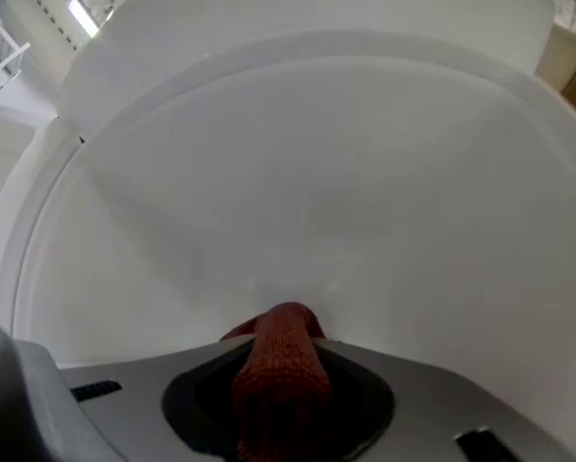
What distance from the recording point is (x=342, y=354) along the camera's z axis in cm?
7.2

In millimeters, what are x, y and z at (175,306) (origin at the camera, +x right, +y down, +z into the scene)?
(-117, 77, 152)

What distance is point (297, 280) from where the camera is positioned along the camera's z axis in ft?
0.518

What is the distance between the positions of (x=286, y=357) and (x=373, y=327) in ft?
0.366

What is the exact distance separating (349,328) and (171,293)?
0.177 meters

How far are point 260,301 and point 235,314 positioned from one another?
31 millimetres

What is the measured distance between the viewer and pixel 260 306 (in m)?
0.161

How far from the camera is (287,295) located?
0.158 m

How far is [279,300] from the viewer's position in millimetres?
159

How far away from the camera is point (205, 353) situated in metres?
0.067

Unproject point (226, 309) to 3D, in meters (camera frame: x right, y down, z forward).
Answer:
(-0.063, 0.080, 0.162)

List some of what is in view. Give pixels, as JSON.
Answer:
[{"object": "bunched red cloth", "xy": [279, 397]}]

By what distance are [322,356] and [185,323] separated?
0.159m

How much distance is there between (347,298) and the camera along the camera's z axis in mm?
148

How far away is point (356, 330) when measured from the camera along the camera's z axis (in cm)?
14.0
